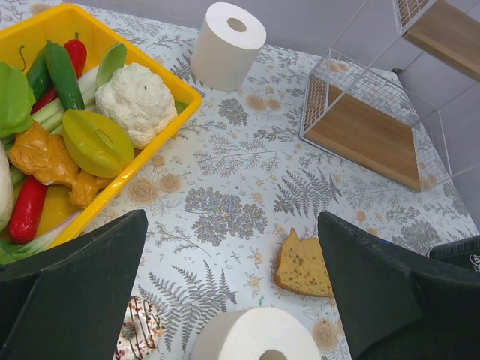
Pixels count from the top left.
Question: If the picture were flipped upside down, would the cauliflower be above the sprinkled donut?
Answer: no

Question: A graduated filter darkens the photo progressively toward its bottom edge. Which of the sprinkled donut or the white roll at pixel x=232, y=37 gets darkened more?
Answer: the sprinkled donut

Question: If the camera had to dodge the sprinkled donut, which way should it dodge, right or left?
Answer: right

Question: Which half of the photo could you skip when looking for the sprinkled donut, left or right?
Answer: right

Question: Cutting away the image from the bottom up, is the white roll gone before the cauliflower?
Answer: no

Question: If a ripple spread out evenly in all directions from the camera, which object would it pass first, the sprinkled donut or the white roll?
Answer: the sprinkled donut

